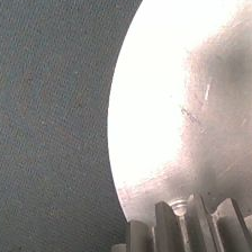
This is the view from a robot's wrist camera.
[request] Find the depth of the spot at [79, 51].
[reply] 0.131 meters
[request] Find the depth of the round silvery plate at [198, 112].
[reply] 0.126 meters
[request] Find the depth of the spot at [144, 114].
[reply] 0.127 meters
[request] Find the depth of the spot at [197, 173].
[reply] 0.129 meters
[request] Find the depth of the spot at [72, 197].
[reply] 0.139 meters
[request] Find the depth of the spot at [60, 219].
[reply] 0.140 meters
